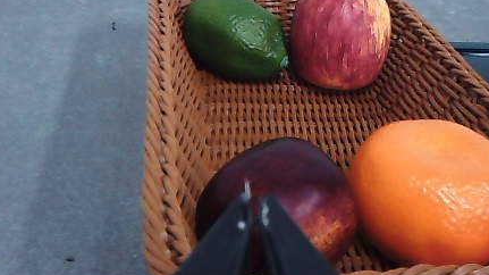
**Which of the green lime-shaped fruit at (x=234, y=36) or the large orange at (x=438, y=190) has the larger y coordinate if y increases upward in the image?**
the green lime-shaped fruit

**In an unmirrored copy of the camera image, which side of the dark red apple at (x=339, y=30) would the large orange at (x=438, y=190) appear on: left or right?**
right

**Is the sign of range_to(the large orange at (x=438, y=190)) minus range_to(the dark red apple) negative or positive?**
negative

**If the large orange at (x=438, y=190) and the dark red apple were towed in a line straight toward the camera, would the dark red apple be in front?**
no

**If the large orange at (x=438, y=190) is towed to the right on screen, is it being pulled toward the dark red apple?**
no

